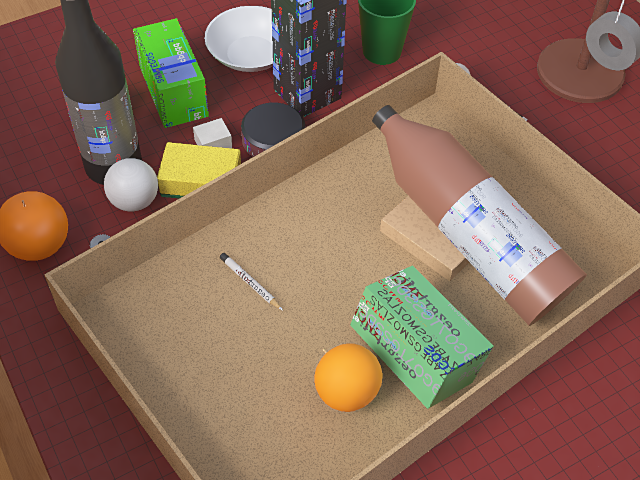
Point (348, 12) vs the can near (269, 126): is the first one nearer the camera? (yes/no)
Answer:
no
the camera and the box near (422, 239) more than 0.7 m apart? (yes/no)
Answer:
yes
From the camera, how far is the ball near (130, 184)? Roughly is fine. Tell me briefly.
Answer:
Around 1.2 m.
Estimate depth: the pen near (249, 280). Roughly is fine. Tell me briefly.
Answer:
The pen near (249, 280) sits about 1.1 m away.
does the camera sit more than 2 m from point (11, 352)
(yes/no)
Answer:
no
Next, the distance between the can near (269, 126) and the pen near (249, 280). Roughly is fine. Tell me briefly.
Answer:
I'd say 0.2 m.
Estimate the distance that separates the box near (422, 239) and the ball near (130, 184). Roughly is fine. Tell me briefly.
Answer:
My estimate is 0.4 m.
